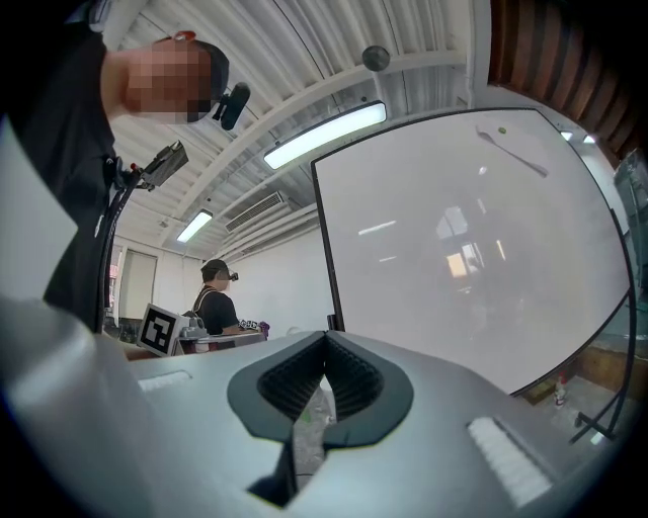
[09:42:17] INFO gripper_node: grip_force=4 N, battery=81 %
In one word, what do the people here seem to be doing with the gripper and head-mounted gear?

Recording

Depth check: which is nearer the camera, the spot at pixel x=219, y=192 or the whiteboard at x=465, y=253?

Closer: the whiteboard at x=465, y=253

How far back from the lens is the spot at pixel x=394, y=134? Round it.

44 cm or so.

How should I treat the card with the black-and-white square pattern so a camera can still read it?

Keep it flat, clean and uncovered so the whole pattern stays visible.

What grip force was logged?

4 N

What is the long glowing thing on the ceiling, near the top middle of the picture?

A fluorescent-style ceiling light

